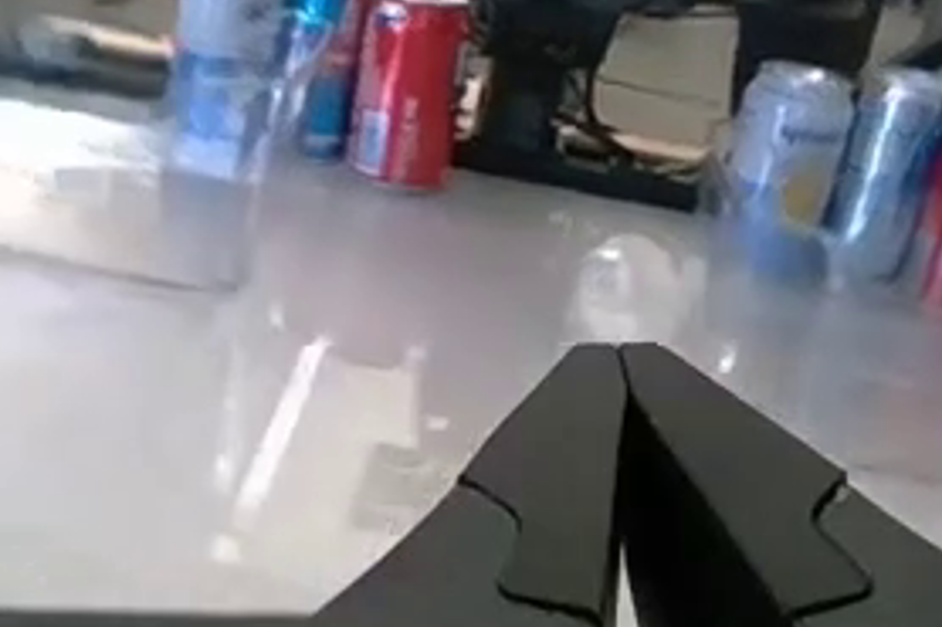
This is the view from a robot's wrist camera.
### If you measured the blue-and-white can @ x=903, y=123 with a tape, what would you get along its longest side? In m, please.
0.129 m

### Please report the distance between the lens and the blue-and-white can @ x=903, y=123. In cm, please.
65.1 cm

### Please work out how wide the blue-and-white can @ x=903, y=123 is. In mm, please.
53 mm

